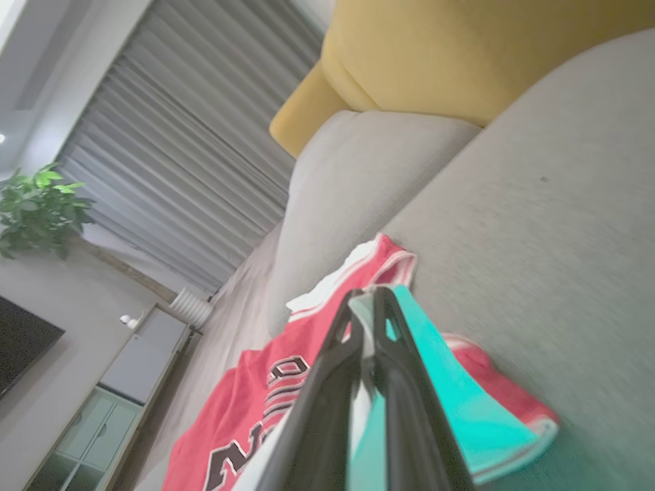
If you measured from the camera, would the point at [92, 263] or the point at [183, 384] be closer? -> the point at [183, 384]
Is the point at [113, 20] more distant from the camera than 100 centimetres? (Y/N) -> Y
What's the depth to the point at [152, 286]? Spell it out. -> three hundred forty-one centimetres
Who's farther from the camera here, the point at [98, 166] or the point at [147, 382]? -> the point at [98, 166]
